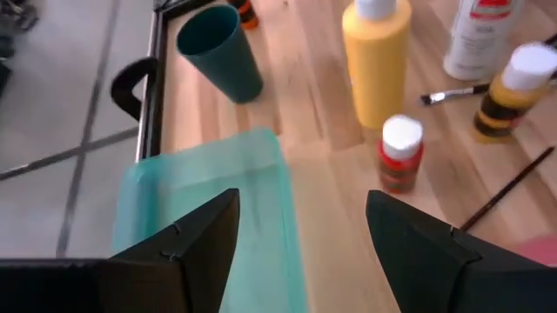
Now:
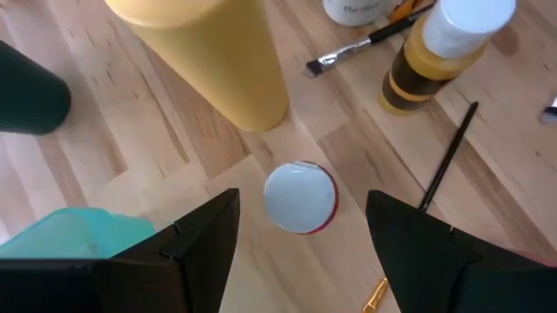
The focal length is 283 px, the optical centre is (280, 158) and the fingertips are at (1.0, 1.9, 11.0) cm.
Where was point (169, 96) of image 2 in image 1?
[322, 98]
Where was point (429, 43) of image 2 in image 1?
[505, 83]
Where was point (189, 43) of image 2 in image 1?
[368, 52]
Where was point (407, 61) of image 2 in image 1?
[491, 96]
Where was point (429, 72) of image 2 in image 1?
[504, 102]
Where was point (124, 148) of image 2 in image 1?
[285, 121]
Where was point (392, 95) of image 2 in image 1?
[479, 124]
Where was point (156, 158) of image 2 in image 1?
[302, 132]
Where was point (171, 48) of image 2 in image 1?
[358, 53]
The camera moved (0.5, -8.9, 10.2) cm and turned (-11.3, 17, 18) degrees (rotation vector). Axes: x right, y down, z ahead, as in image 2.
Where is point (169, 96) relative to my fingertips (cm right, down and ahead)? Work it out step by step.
In image 1: (322, 98)
Lens distortion: small
Without the rotation = (322, 98) rotated by (11.3, -17, -18) degrees = (207, 38)
Shift in y = 38 - 96 = -58 px
Pixels from centre = 38 - 158 = -120 px
Depth = (focal length · move down - pixels from centre · move ahead) / shift = (283 · (-8.9) - (-120) · 10.2) / (-58) = (-2518.7 - (-1224)) / (-58) = -1294.7 / (-58) = 22.3 cm
Right of the camera = (x - centre x) · depth / focal length = (169 - 280) · 22.3 / 283 = -8.7 cm
Down from the camera = (y - centre y) · depth / focal length = (96 - 158) · 22.3 / 283 = -4.9 cm
From the fingertips = (right, down, depth) - fingertips = (-8.7, -4.9, 22.3) - (1.0, 1.9, 11.0) = (-9.7, -6.8, 11.3) cm
If I closed now, would that point be between the fingertips? no
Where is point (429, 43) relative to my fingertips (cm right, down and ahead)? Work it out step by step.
In image 1: (505, 83)
Lens distortion: small
Without the rotation = (505, 83) rotated by (11.3, -17, -18) degrees = (368, -14)
Shift in x = 368 - 429 = -61 px
Pixels from centre = 368 - 280 = 88 px
Depth = (focal length · move right - pixels from centre · move ahead) / shift = (283 · 0.5 - 88 · 10.2) / (-61) = (141.5 - 897.6) / (-61) = -756.1 / (-61) = 12.4 cm
Right of the camera = (x - centre x) · depth / focal length = (429 - 280) · 12.4 / 283 = 6.5 cm
Down from the camera = (y - centre y) · depth / focal length = (43 - 158) · 12.4 / 283 = -5.0 cm
From the fingertips = (right, down, depth) - fingertips = (6.5, -5.0, 12.4) - (1.0, 1.9, 11.0) = (5.5, -6.9, 1.4) cm
If I closed now, would that point be between the fingertips? no
